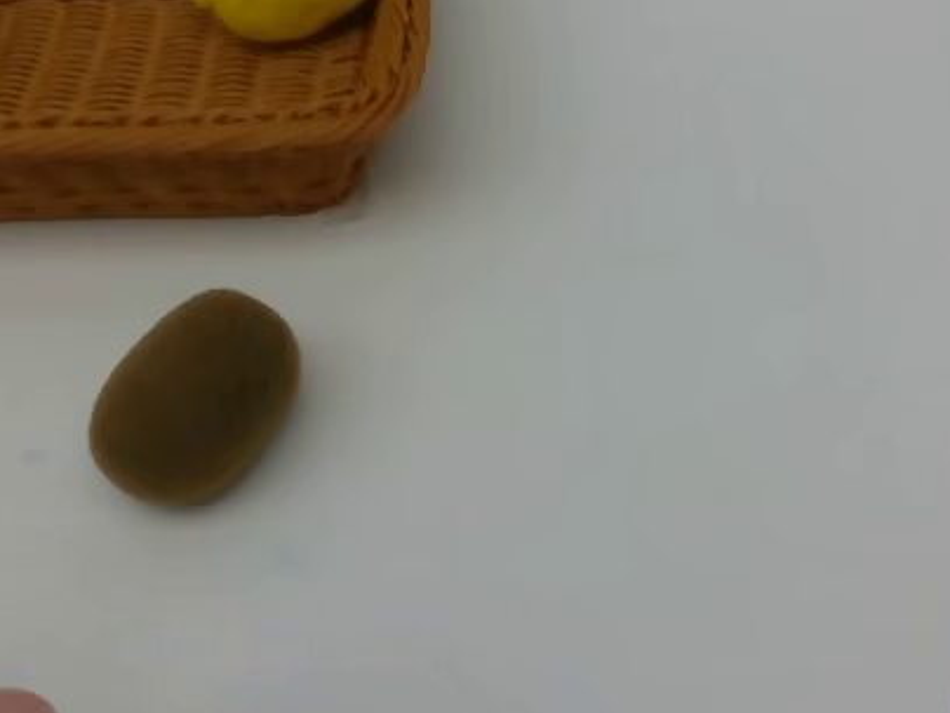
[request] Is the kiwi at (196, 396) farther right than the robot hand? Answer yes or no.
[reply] No.
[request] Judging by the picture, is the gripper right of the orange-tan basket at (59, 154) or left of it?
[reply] right
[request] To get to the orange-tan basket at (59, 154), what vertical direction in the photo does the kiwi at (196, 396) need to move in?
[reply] up
